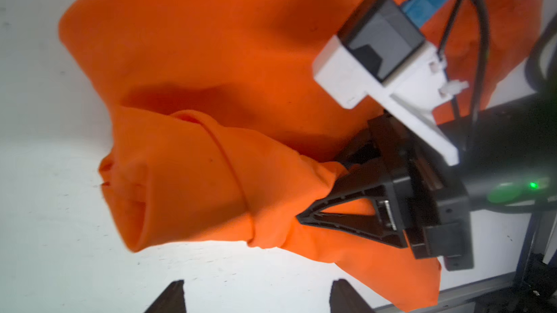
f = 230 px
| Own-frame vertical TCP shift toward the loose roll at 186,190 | Up |
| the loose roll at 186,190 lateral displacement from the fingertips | 3 centimeters to the left |
